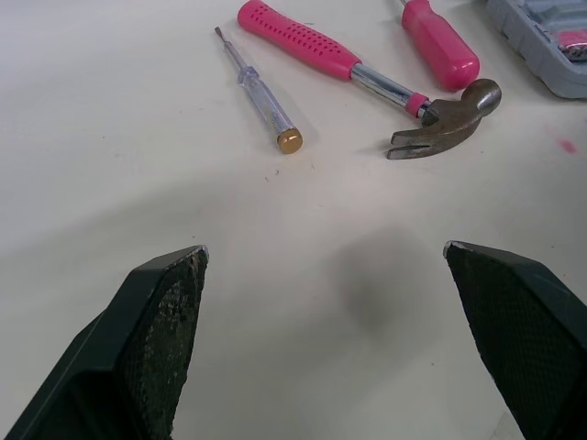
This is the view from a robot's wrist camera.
**Tell me: pixel 389,405 or pixel 430,38, which is nearer the camera?**
Pixel 389,405.

**Which is closer: pixel 537,372, pixel 332,96?**
Pixel 537,372.

**Looking at this photo, what's the depth of pixel 405,212? A rough figure will do.**
Approx. 16cm.

**How far away from the viewer does pixel 326,58 sit? A rough figure will do.**
Approx. 20cm.

**Please estimate how far pixel 537,372 lies from pixel 564,104. A rough figure will do.**
Approx. 20cm.

**Estimate how far from the lens pixel 564,104 is. A rough figure will do.**
Approx. 21cm.

